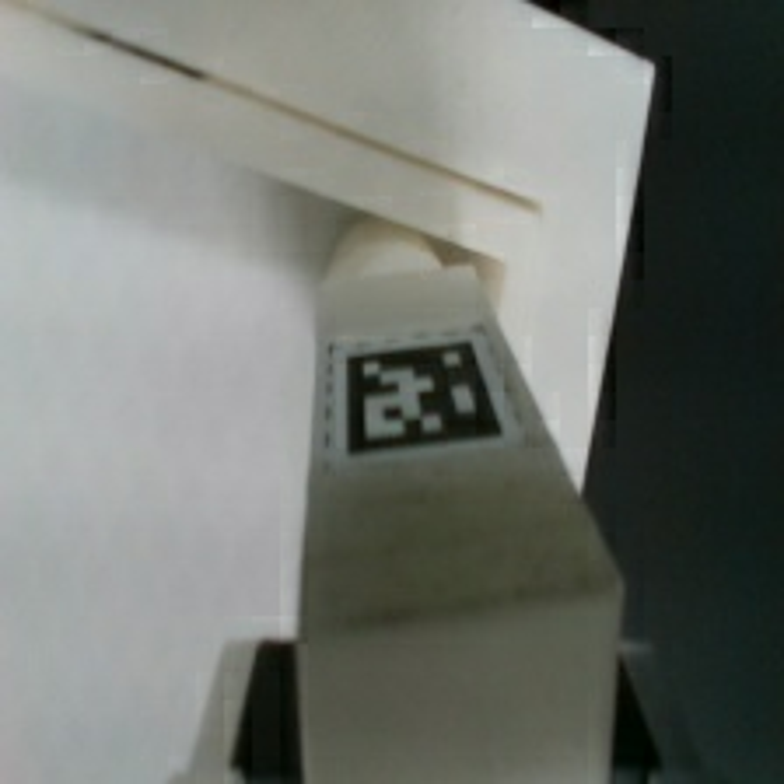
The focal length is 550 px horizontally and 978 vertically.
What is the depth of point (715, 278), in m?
0.16
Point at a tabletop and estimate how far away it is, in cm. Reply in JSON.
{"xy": [141, 421], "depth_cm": 13.5}
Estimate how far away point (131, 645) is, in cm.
14.5
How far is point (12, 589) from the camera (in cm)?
13.6
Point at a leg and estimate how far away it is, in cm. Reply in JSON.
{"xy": [439, 526], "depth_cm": 5.9}
